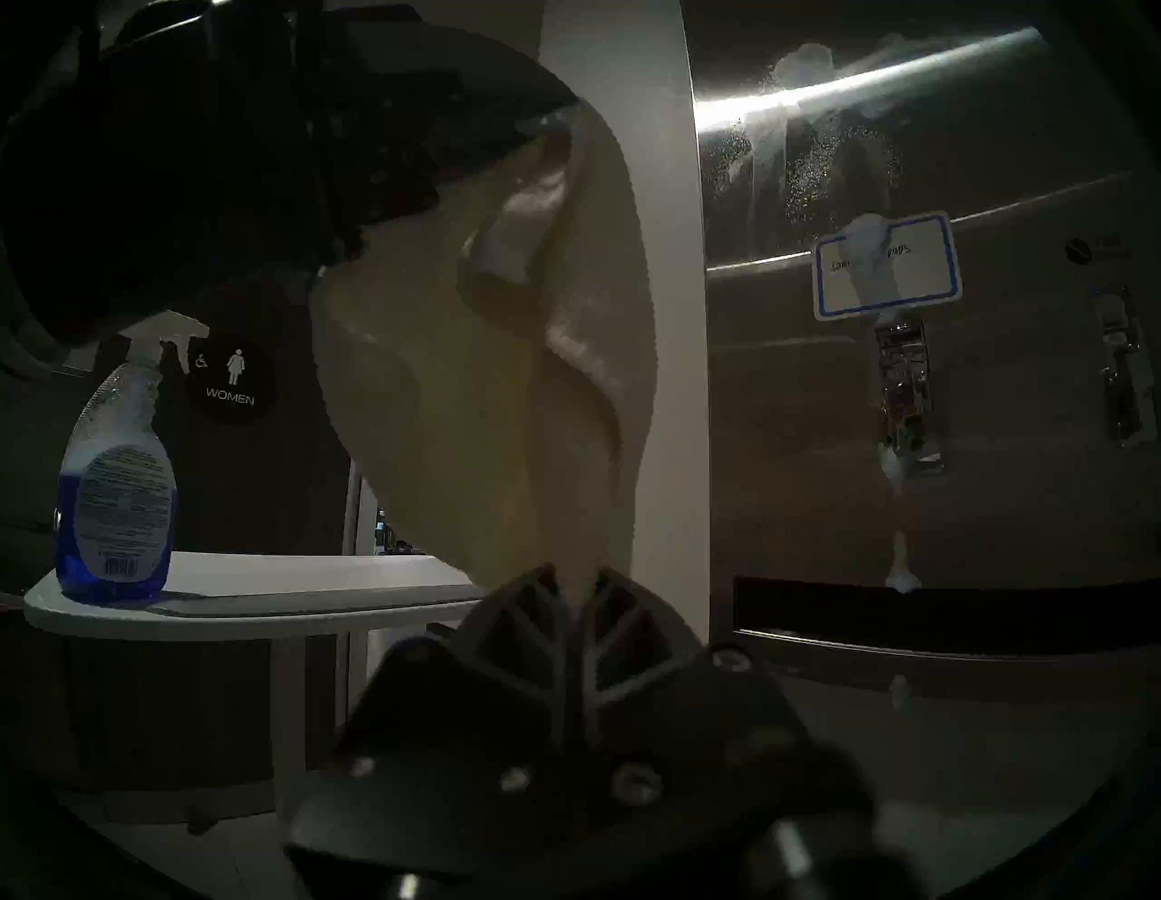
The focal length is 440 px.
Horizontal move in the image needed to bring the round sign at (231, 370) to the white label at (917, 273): right.
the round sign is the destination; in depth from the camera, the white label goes farther
